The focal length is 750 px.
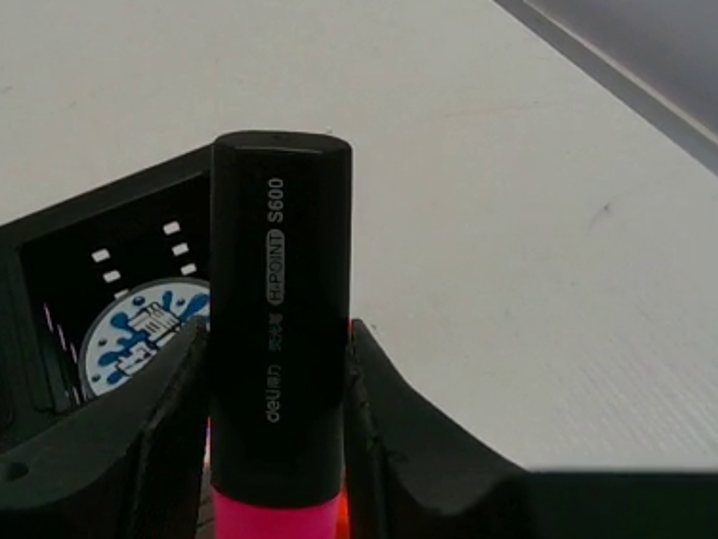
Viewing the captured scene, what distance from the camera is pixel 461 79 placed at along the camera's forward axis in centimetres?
50.4

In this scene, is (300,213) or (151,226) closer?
(300,213)

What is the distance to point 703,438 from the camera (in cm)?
33.4

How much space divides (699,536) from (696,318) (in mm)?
370

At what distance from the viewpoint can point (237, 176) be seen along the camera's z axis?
127 millimetres

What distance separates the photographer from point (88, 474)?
74mm

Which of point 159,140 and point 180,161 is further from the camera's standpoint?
point 159,140

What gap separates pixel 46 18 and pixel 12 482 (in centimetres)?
62.5

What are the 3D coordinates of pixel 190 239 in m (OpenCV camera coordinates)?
(-0.067, -0.012, 0.291)

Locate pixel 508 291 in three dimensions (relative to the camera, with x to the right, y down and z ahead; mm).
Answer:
(76, 11, 391)

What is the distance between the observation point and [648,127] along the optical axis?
1.500 ft

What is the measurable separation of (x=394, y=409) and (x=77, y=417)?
0.041 m

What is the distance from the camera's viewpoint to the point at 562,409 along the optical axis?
1.139ft

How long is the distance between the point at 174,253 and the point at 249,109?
0.233 metres

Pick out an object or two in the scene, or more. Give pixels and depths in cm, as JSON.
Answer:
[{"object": "round blue-and-white sticker", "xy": [142, 335], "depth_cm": 27.3}, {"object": "marker", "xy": [277, 260], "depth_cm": 12.9}]

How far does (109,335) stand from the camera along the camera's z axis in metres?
0.274

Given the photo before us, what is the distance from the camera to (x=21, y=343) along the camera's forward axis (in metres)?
0.233

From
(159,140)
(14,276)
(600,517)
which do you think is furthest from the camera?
(159,140)
